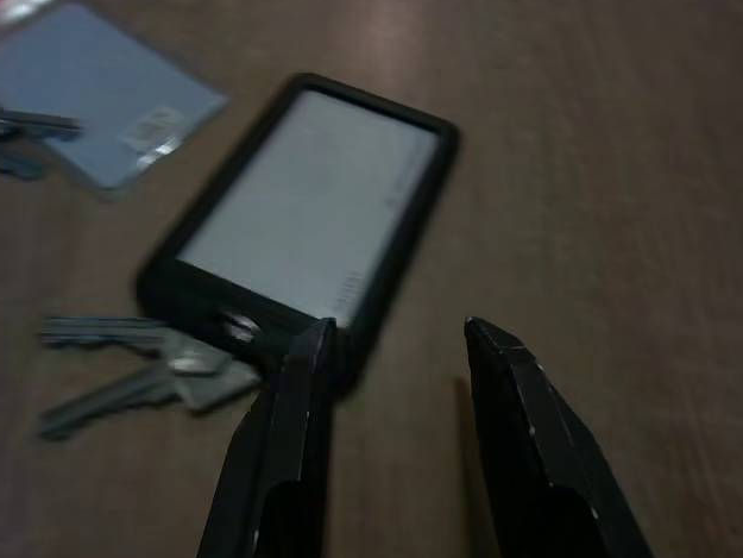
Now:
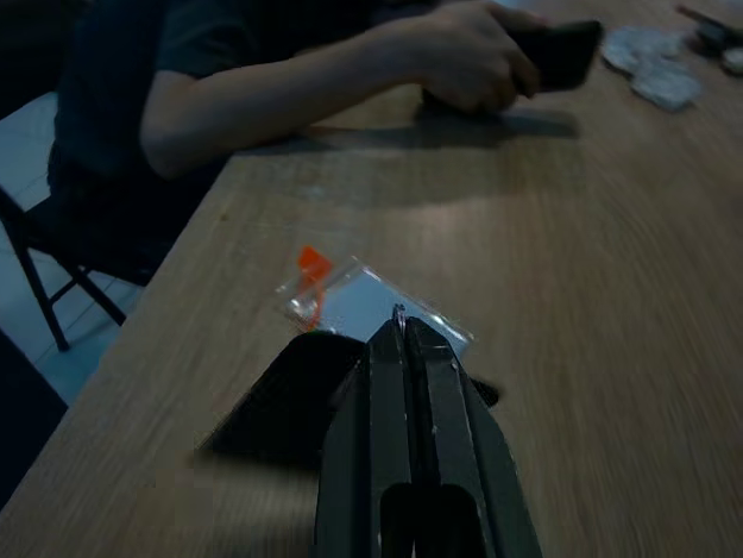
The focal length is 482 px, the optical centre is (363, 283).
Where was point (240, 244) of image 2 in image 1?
out of view
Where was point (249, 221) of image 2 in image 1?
out of view
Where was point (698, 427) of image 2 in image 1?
[561, 195]
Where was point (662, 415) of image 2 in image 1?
[511, 182]
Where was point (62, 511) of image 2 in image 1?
out of view
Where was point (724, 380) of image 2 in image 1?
[613, 127]
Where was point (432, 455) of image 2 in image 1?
on the gripper
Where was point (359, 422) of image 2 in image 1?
on the gripper
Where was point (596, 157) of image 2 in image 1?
out of view
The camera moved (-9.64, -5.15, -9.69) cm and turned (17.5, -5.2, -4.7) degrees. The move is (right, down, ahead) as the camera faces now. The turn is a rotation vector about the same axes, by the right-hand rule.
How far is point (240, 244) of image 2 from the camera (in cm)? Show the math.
Match in image 1: out of view, so can't triangulate
Depth ≈ 35.6 cm
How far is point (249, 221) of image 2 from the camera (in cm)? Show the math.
Match in image 1: out of view, so can't triangulate
Depth ≈ 37.6 cm
